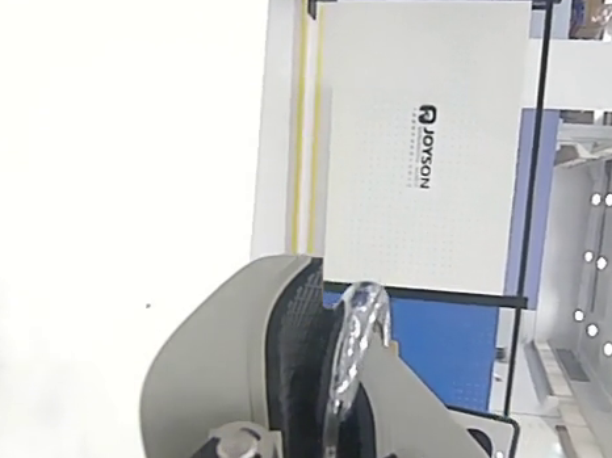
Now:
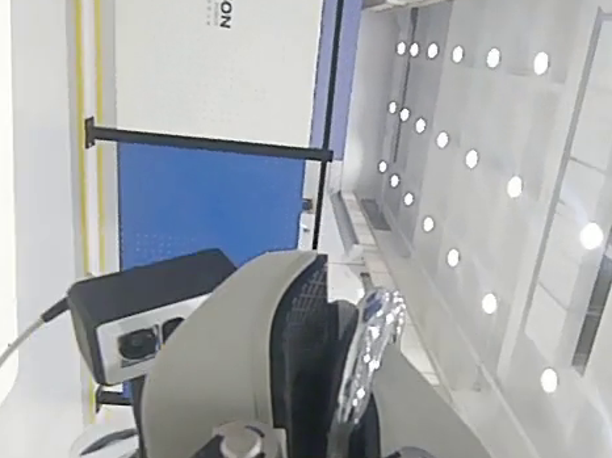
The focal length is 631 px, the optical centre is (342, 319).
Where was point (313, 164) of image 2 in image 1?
[507, 312]
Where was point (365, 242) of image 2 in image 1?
[561, 393]
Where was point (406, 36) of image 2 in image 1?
[601, 187]
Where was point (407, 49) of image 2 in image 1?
[602, 199]
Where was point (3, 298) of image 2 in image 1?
hidden
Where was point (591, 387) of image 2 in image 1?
out of view
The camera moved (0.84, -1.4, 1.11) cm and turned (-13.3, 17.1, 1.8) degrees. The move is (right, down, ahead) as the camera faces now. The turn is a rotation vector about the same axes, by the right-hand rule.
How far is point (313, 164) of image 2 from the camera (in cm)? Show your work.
In image 1: (507, 312)
Lens distortion: small
Corrected for the turn = (507, 312) rotated by (13.3, -17.1, -1.8) degrees = (314, 162)
Shift in y = 162 - 164 = -2 px, too small to triangulate
Estimated depth ≈ 325.6 cm
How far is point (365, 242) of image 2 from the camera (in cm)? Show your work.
In image 1: (561, 393)
Lens distortion: small
Corrected for the turn = (561, 393) rotated by (13.3, -17.1, -1.8) degrees = (364, 241)
Shift in x = 364 - 365 = -1 px, too small to triangulate
Estimated depth ≈ 716.8 cm
